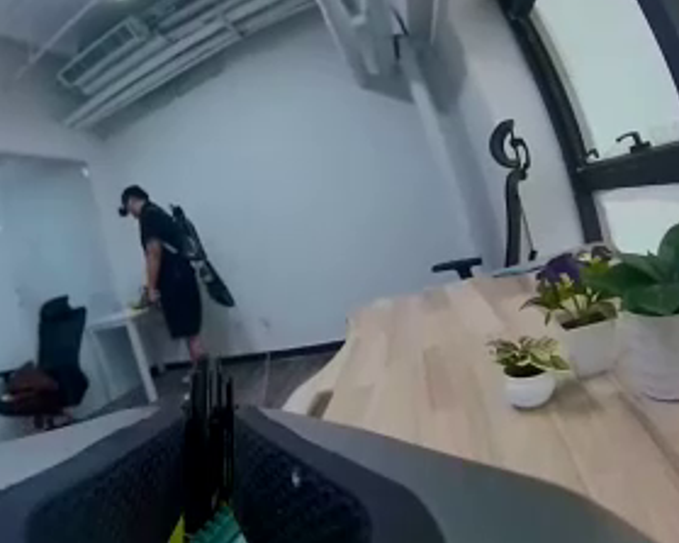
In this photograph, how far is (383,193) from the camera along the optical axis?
9.268 ft

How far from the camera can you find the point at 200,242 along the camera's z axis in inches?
121.72

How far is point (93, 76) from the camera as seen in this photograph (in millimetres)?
2420

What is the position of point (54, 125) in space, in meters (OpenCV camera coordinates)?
(-2.641, -1.405, 2.608)

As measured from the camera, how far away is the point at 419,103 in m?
2.318

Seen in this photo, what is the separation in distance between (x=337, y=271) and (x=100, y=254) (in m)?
2.293

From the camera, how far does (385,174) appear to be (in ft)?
9.189

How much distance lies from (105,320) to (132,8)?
9.166 feet

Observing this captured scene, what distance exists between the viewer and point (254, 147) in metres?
2.927

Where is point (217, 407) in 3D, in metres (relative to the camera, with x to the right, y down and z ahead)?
(-0.036, 0.044, 0.110)

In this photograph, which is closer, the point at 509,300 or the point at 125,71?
the point at 509,300

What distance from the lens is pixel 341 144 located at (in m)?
2.816

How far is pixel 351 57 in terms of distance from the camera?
2254 mm

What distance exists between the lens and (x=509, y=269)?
3.755ft

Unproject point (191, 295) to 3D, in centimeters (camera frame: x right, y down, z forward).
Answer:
(-122.1, 22.6, 292.1)

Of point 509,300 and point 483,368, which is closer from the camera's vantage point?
point 483,368

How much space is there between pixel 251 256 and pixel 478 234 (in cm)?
175.2

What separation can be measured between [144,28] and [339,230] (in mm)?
2259

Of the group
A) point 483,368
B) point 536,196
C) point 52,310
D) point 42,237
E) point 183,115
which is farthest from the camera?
point 183,115

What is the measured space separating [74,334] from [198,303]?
3.637 feet

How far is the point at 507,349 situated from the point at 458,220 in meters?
2.055

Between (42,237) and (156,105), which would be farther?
(156,105)

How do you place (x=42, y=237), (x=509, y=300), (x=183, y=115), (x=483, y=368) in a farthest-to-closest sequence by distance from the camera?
1. (x=183, y=115)
2. (x=42, y=237)
3. (x=509, y=300)
4. (x=483, y=368)
